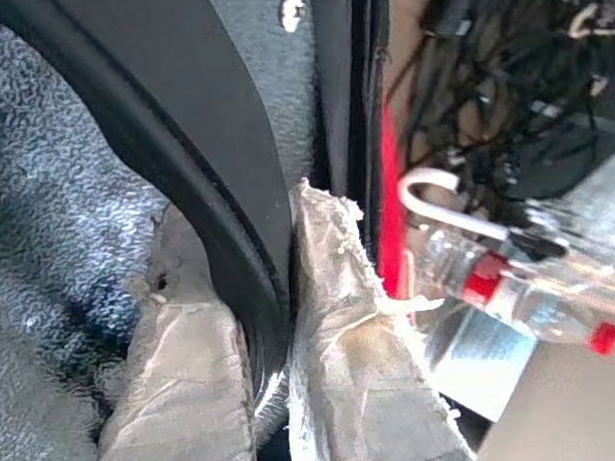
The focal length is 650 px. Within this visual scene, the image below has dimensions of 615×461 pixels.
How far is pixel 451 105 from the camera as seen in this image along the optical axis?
0.634 metres

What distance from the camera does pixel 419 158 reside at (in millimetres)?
623

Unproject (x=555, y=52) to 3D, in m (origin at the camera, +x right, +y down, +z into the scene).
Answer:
(0.246, -0.180, 0.706)

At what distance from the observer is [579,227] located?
0.579m

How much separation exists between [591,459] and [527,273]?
0.783 feet

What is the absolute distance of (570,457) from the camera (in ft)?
2.381

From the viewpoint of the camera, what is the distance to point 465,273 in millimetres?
718

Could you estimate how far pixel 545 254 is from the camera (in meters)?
0.588

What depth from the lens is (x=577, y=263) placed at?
1.880 feet

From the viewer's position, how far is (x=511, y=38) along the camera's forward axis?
67.5 cm

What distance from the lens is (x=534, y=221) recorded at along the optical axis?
60.2cm

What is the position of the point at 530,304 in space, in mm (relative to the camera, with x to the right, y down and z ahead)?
(216, 73, 684)

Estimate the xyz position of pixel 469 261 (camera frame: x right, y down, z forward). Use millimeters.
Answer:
(164, 32, 710)
